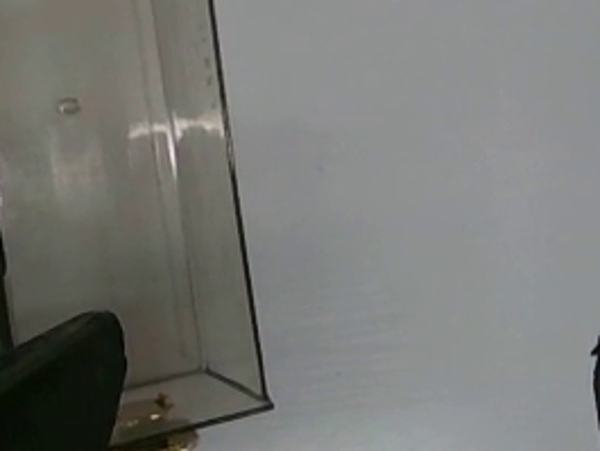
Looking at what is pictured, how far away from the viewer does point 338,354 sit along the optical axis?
388 mm

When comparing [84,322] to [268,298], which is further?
[268,298]

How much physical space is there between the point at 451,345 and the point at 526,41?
5.97 inches

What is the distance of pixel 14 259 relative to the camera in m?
0.332

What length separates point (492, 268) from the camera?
1.384ft

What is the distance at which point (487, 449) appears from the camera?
0.423m

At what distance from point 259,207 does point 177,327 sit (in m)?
0.059

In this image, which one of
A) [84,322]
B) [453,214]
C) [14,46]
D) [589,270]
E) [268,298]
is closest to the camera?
[84,322]

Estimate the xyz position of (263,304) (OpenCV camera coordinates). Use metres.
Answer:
(-0.014, 0.033, 0.373)

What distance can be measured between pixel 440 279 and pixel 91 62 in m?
0.180

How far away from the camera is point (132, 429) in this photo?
1.022 ft

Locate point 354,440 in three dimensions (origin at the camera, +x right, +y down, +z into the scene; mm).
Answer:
(25, 95, 392)

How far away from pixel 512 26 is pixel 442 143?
0.233ft

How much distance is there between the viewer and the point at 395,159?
15.66 inches

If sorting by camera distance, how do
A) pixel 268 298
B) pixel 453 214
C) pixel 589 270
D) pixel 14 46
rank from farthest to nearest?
pixel 589 270 > pixel 453 214 > pixel 268 298 > pixel 14 46

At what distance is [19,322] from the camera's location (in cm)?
33.2

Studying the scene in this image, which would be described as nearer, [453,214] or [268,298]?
[268,298]

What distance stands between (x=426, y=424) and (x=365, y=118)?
143 millimetres

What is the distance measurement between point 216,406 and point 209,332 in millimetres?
43

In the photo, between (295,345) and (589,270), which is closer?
(295,345)

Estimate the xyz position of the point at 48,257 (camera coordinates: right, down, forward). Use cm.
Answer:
(-9.1, 1.2, 33.7)

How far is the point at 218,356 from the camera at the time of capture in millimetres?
365

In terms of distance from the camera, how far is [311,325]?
382 millimetres
